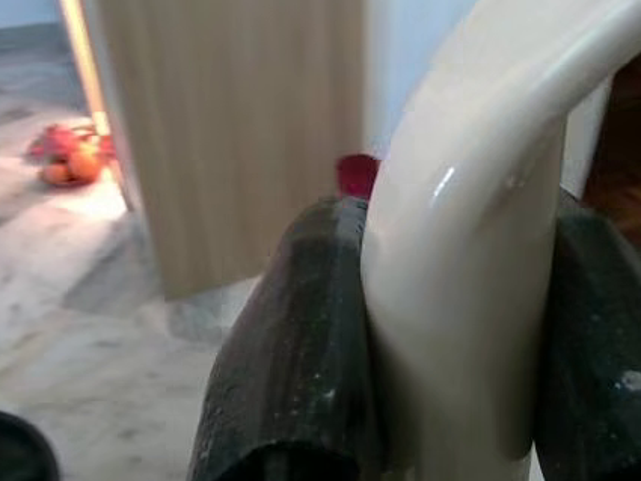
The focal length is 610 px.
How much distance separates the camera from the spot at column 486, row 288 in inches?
2.3 inches
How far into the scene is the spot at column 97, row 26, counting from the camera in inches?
40.0 inches
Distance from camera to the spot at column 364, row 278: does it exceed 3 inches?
No
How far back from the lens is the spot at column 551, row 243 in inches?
2.4 inches
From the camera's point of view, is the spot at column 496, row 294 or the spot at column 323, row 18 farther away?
The spot at column 323, row 18
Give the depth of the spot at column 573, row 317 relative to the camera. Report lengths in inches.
2.3 inches
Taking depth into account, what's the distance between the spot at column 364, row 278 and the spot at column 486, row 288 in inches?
0.5 inches
